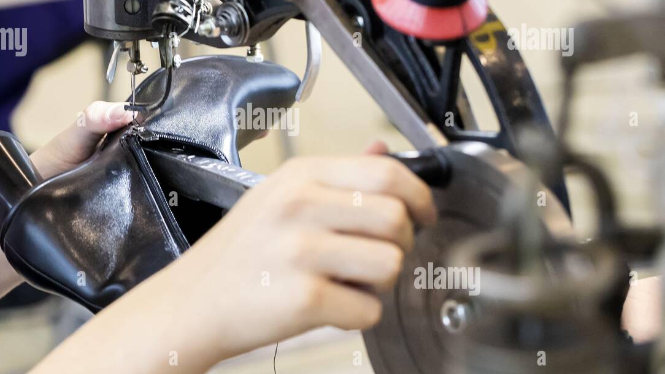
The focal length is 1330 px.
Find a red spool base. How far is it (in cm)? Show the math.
Location: (426, 15)
Opposite edges: (372, 0), (481, 24)
Apparent size = sqrt((481 - 372)**2 + (24 - 0)**2) = 112 px
True size ~ 7.3 cm
Depth = focal length * true size / apparent size = 1330 * 7.3 / 112 = 86.7 cm
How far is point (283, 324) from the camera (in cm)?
82.9
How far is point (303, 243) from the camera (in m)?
0.823
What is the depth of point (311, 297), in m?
0.817
